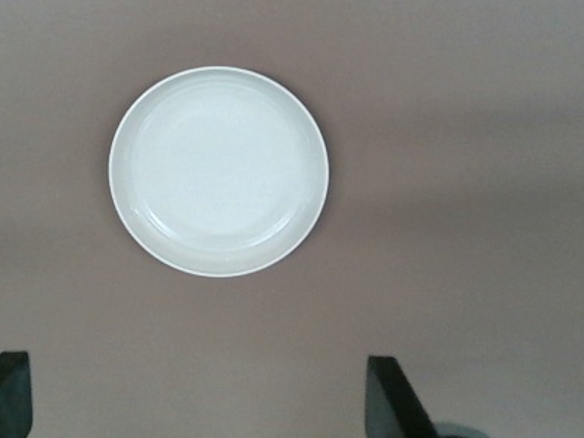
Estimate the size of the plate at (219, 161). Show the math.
Actual span ≈ 19.8 cm
Edges: (109, 171), (328, 171)
Span in pixels = 328 - 109 = 219 px
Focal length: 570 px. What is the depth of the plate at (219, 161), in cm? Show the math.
Distance = focal length · actual span / span in pixels = 570 · 19.8 / 219 = 51.5 cm
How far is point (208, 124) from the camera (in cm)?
52.3
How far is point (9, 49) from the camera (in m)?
0.513
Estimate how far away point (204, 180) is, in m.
0.537
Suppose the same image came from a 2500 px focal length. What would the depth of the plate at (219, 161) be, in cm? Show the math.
Distance = focal length · actual span / span in pixels = 2500 · 19.8 / 219 = 226.0 cm
